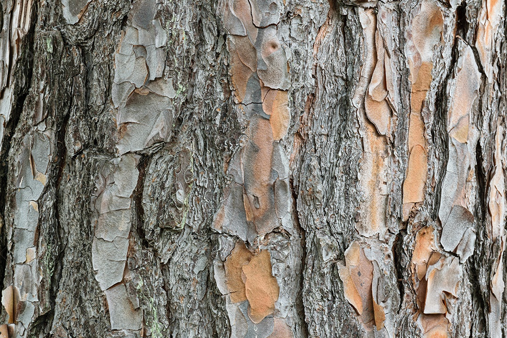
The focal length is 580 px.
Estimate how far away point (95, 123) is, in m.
0.53
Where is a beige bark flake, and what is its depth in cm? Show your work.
Location: (379, 91)
Opposite edges: (378, 31), (379, 133)
Apparent span = sqrt((379 - 378)^2 + (133 - 31)^2) = 102 px
Actual span ≈ 9.0 cm
Distance from the camera = focal length * actual span / apparent span = 580 * 9.0 / 102 = 51.2 cm
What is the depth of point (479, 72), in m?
0.55
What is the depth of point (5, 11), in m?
0.59
